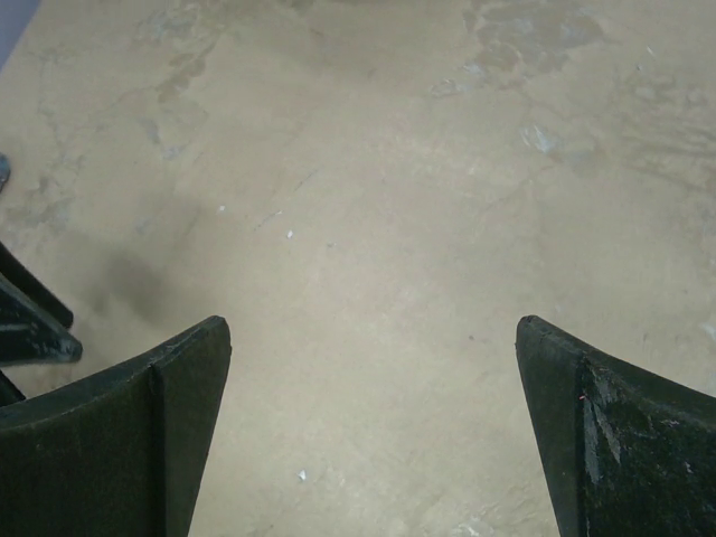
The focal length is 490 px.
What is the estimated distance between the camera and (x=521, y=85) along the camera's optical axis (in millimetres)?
316

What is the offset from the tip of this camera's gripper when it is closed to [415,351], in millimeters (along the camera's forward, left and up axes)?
(150, -31, -34)

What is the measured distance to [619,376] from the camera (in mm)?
92

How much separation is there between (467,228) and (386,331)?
8.3 cm

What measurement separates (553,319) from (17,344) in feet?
1.03

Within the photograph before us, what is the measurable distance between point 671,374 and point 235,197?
1.046ft

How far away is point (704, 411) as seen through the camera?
0.07m

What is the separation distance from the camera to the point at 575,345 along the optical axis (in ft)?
0.36

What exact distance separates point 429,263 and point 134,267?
25.6cm

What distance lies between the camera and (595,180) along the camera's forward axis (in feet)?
0.92

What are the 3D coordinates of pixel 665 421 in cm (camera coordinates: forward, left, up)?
(7.1, -4.7, -2.3)

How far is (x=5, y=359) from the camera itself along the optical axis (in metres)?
0.29

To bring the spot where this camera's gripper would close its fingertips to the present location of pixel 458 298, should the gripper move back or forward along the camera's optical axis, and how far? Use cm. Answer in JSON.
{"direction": "forward", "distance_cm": 14.8}

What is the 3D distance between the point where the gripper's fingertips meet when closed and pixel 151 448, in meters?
0.07

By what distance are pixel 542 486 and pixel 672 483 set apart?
21.0 cm

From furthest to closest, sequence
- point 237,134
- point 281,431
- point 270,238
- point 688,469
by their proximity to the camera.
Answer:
point 237,134, point 270,238, point 281,431, point 688,469

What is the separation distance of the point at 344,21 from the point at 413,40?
0.221 feet

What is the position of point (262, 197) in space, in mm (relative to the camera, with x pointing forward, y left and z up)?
(379, 73, 55)

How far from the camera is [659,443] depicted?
2.84 inches

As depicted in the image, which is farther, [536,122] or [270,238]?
[270,238]

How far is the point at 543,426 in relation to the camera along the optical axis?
0.408 feet

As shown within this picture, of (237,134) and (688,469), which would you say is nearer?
(688,469)

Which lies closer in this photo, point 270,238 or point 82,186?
point 270,238

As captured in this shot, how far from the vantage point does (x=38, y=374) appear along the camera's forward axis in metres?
0.43

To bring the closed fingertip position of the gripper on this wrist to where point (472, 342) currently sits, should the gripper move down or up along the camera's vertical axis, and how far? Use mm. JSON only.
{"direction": "down", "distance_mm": 27}

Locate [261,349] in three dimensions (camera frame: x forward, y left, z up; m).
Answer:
(0.346, 0.068, -0.057)

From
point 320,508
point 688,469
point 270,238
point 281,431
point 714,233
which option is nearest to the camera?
point 688,469
